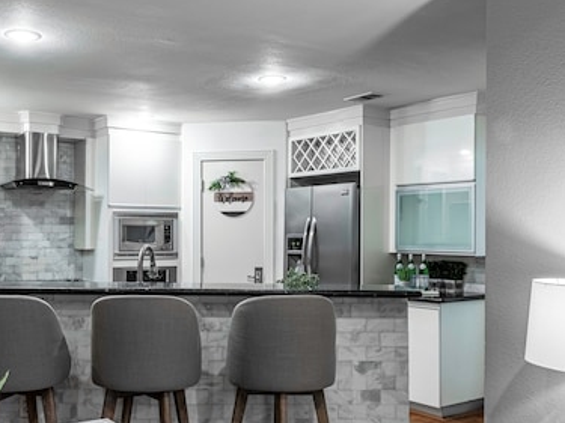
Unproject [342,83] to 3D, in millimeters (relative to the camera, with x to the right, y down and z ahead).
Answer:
(415, -899, 4745)

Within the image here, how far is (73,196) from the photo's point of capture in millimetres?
6154

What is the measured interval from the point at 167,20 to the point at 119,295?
1418 millimetres

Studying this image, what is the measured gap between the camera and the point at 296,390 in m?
2.87

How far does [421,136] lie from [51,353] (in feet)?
12.2

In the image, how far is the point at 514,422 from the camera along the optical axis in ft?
8.39

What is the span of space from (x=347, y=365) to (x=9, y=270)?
364cm

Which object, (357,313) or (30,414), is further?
(357,313)

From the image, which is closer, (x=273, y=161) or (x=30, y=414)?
(x=30, y=414)

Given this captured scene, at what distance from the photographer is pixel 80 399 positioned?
125 inches

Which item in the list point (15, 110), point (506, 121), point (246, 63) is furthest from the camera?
point (15, 110)

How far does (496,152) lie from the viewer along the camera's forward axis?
2.70 meters

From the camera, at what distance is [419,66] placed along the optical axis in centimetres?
429

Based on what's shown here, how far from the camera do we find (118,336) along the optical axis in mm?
2747

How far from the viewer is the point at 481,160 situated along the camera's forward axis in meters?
5.04

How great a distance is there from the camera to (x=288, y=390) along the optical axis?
2.87 metres

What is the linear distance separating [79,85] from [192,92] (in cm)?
84

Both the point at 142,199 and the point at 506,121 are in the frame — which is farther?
the point at 142,199

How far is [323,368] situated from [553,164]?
1.25 m

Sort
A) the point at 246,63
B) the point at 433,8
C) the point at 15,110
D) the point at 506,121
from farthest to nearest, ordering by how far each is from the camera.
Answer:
the point at 15,110 > the point at 246,63 > the point at 433,8 > the point at 506,121

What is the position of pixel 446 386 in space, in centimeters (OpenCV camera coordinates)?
(118, 127, 487)

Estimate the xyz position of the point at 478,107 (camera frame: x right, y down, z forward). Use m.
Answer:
(1.43, -0.76, 5.07)

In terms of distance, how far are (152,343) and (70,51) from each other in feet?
6.33
